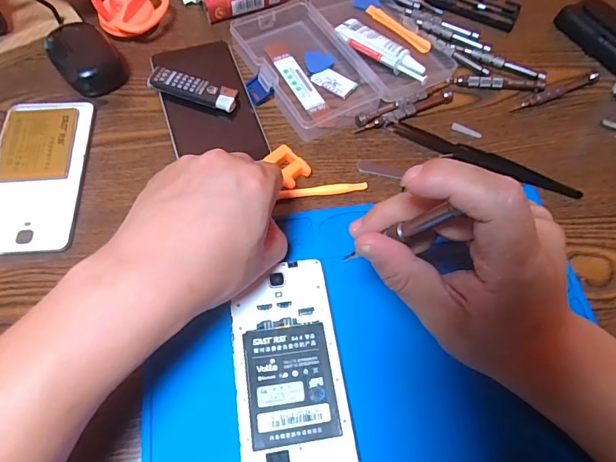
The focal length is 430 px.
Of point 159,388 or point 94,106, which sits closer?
point 159,388

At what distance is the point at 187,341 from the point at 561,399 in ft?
0.747

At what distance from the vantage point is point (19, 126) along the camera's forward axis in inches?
14.73

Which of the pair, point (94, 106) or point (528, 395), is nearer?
point (528, 395)

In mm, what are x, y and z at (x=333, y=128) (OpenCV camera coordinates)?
(23, -93, 391)

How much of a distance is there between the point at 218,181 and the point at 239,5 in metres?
0.284

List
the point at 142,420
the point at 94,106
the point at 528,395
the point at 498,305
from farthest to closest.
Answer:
the point at 94,106, the point at 142,420, the point at 528,395, the point at 498,305

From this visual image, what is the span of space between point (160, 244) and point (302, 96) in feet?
0.770

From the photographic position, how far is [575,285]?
330 millimetres

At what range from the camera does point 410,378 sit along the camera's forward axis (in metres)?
0.293

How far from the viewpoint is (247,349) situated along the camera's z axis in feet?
0.955

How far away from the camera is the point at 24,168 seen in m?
0.355

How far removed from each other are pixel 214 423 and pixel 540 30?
508 millimetres

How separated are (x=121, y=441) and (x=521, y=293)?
0.812 ft

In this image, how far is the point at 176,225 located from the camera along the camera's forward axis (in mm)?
232

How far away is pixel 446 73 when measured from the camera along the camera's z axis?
426 millimetres

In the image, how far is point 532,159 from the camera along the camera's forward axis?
15.23 inches

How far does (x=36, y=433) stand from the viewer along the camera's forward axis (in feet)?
0.595

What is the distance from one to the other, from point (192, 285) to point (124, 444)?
4.95 inches

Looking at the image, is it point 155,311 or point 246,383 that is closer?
point 155,311

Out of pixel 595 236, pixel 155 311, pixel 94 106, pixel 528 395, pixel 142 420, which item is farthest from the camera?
pixel 94 106

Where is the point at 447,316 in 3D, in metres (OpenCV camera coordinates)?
(0.070, 0.042, 0.216)

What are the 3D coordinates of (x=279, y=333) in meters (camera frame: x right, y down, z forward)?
(-0.020, 0.070, 0.299)
